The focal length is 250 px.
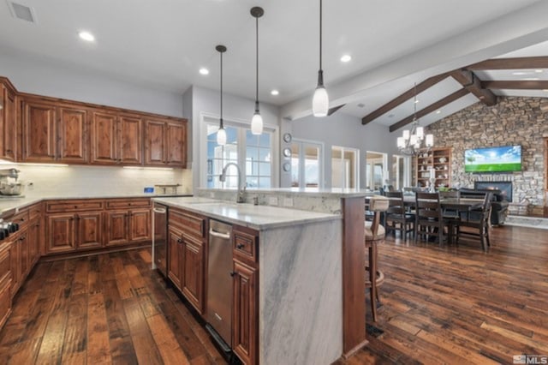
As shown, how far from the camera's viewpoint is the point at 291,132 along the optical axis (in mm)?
6449

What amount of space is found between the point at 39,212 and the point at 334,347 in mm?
4091

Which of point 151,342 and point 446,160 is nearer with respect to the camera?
point 151,342

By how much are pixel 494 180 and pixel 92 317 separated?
38.3 feet

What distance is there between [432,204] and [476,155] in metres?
6.80

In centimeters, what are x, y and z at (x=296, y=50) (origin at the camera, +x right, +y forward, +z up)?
(32, 364, 188)

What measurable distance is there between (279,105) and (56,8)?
4.09 m

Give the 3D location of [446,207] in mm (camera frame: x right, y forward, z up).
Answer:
(3102, 4578, -454)

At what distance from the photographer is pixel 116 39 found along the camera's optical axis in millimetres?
3318

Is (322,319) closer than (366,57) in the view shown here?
Yes

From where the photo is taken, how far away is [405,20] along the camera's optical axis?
2910 millimetres

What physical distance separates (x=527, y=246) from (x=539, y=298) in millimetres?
2671

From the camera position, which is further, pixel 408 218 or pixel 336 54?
pixel 408 218

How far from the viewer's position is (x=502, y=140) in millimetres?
8844

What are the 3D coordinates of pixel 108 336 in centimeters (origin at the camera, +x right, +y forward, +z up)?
(-126, 194, -117)

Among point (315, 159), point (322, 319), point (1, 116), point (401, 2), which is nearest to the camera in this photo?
point (322, 319)

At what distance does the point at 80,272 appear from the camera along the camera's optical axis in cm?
327

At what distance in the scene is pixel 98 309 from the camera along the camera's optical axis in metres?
2.32

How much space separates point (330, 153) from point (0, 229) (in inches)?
274

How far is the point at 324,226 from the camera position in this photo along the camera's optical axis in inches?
65.3

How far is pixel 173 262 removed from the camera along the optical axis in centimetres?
263

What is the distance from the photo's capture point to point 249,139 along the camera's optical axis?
563cm

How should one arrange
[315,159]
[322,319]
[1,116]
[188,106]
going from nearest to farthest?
[322,319], [1,116], [188,106], [315,159]
